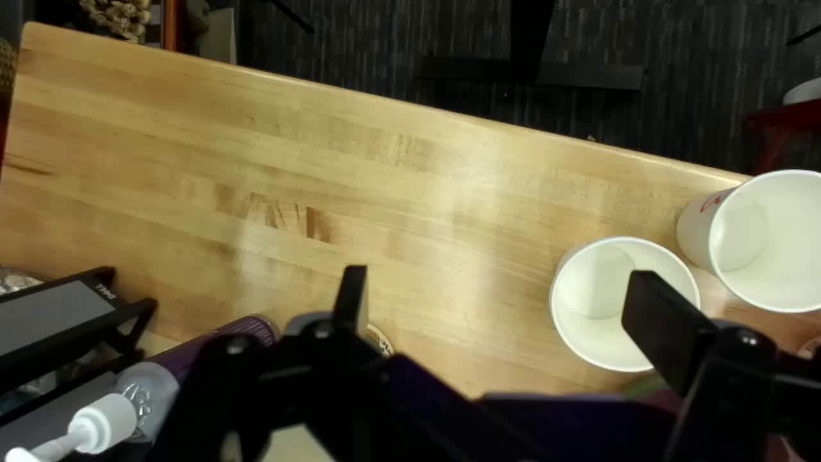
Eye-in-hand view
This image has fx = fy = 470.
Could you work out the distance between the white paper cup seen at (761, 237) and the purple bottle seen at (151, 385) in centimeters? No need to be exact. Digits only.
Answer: 43
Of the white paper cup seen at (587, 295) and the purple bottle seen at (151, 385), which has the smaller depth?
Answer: purple bottle
